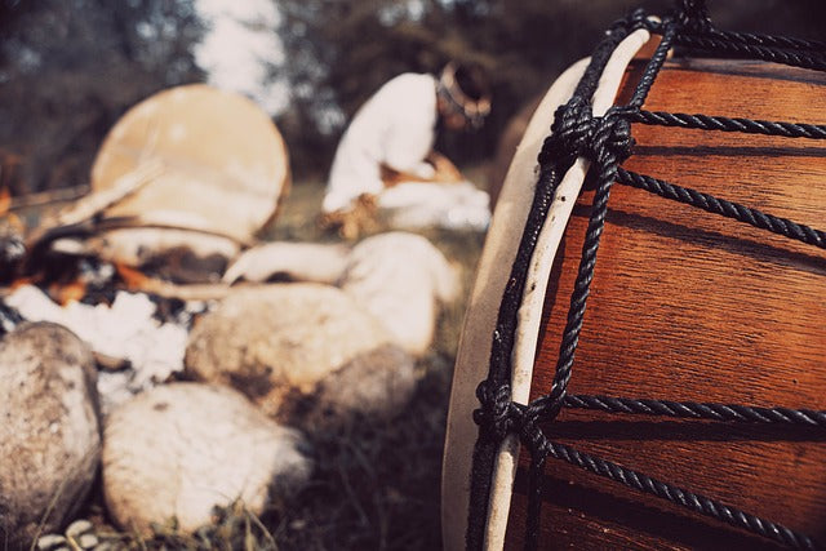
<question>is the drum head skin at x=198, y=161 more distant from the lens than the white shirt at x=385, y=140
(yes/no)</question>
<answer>No</answer>
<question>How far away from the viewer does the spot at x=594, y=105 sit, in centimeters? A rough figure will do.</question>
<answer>87 centimeters</answer>
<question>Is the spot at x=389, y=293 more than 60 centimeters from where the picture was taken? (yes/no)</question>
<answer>Yes</answer>
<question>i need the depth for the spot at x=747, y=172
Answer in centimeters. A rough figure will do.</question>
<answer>83 centimeters</answer>
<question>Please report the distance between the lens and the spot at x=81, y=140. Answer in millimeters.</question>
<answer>3280 millimeters</answer>
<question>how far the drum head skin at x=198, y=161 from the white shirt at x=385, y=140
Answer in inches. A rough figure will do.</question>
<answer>33 inches</answer>
